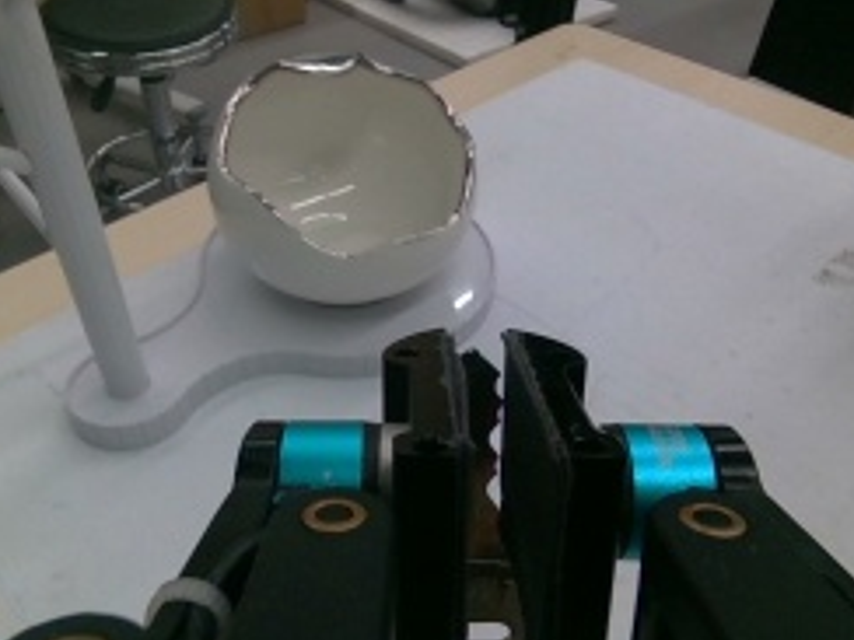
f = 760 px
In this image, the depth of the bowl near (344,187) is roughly 0.429 m.
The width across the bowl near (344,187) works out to 0.127 m.
